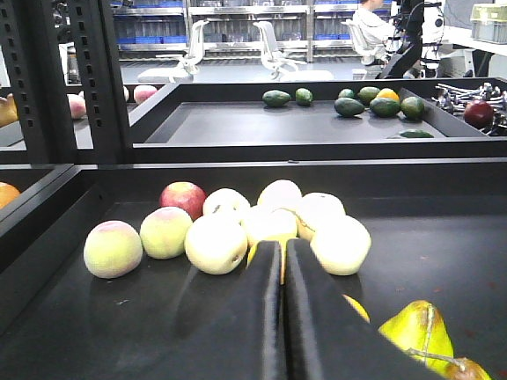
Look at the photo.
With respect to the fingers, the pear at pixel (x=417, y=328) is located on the right.
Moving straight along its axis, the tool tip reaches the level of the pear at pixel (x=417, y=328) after 217mm.
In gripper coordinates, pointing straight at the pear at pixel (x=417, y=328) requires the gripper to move down.
